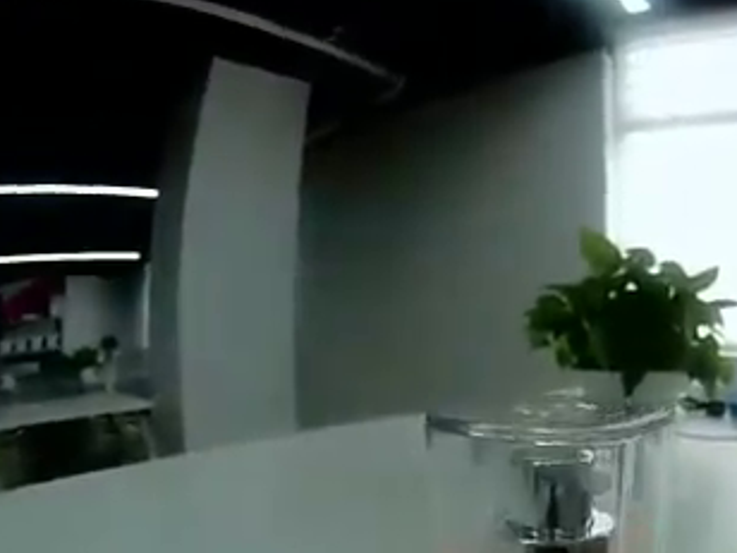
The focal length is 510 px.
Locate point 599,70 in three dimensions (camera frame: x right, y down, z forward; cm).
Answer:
(108.3, -115.2, 234.0)

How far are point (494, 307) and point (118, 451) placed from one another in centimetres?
214.3

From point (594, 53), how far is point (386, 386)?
229.8 cm

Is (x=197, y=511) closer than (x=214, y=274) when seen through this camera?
Yes

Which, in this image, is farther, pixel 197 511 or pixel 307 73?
pixel 307 73

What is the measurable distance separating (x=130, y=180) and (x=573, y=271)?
3.751m

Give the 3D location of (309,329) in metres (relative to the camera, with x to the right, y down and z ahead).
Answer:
(-0.434, 0.367, 3.738)

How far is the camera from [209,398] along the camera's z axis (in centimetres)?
252.9

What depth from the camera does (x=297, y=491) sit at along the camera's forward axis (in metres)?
0.585

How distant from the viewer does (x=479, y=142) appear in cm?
281.8

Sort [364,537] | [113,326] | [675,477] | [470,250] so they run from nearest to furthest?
[364,537] → [675,477] → [470,250] → [113,326]

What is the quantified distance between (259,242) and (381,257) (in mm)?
838

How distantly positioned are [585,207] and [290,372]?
1.791 m

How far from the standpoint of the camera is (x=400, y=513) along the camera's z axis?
0.478m

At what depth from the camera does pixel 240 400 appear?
2632 mm

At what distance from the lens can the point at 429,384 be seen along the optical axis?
2874mm

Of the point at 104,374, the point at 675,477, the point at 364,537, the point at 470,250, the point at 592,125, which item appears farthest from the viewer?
the point at 104,374

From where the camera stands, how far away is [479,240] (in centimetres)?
272.5

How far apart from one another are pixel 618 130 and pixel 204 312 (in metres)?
2.270

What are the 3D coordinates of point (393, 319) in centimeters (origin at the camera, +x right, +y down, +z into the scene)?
(15.7, 26.5, 312.5)

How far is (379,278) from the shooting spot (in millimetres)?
3259

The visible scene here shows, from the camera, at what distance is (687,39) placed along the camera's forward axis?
2.067 metres
